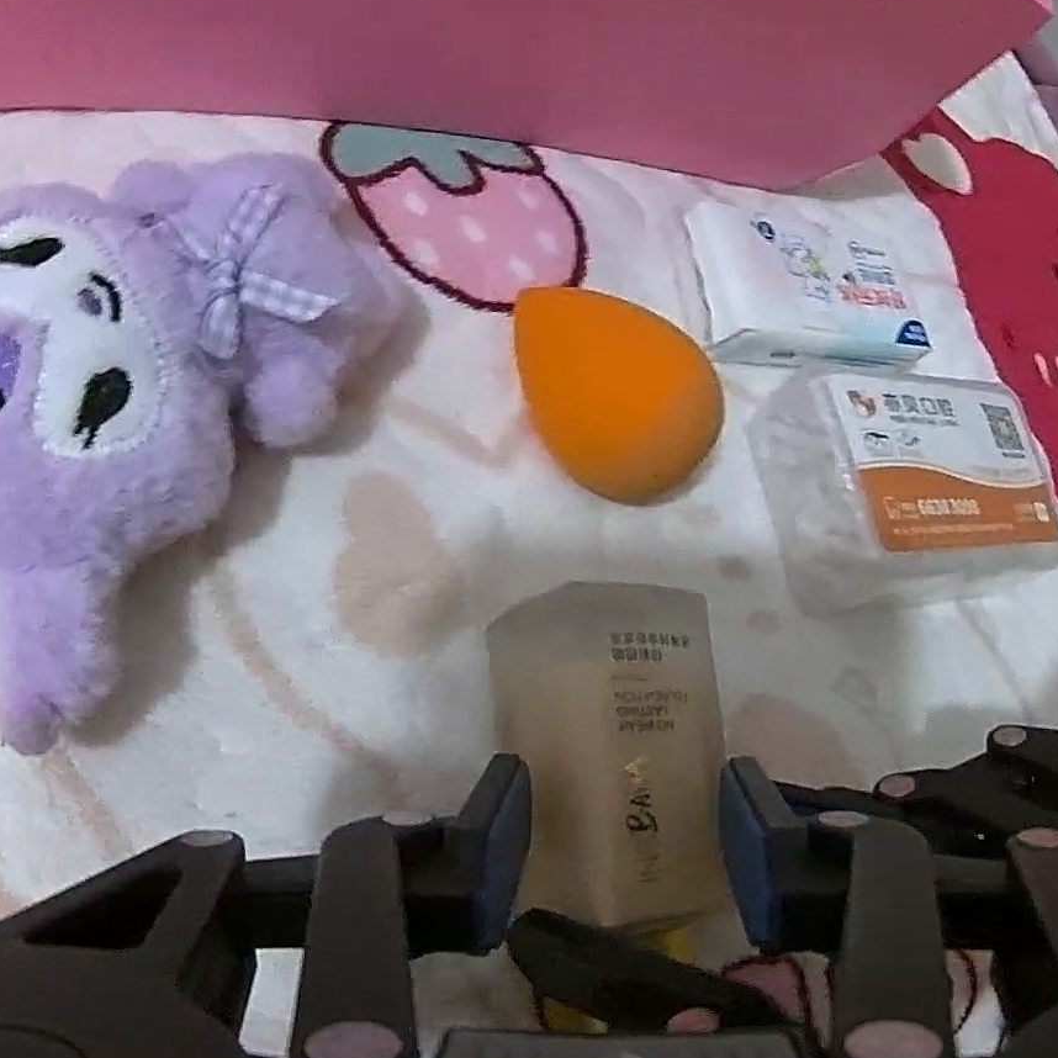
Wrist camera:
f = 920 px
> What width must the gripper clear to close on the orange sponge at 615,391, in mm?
The orange sponge at 615,391 measures 46 millimetres across.
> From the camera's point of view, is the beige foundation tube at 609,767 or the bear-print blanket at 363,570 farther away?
Given the bear-print blanket at 363,570 and the beige foundation tube at 609,767, the farther one from the lens is the bear-print blanket.
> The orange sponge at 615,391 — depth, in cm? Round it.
The distance from the camera to the orange sponge at 615,391 is 19 centimetres.
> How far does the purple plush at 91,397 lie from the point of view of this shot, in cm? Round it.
The purple plush at 91,397 is at a depth of 13 centimetres.
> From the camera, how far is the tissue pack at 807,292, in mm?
Relative to the camera, the tissue pack at 807,292 sits at a depth of 242 millimetres.
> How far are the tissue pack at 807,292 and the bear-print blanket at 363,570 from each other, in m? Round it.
The tissue pack at 807,292 and the bear-print blanket at 363,570 are 0.14 metres apart.
